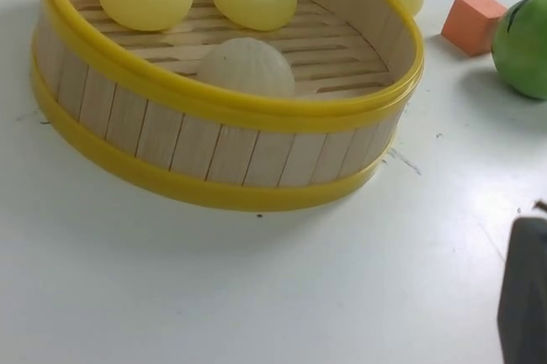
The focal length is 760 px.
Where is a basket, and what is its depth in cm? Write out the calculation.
Pixel: (225, 149)
Endpoints: (38, 18), (403, 106)
Span in pixels = sqrt((403 - 38)**2 + (106 - 18)**2) = 375 px
True span ~ 19.7 cm
Depth = focal length * true span / span in pixels = 760 * 19.7 / 375 = 39.9 cm
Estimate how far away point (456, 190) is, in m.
0.451
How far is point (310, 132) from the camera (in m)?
0.367
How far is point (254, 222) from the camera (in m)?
0.382
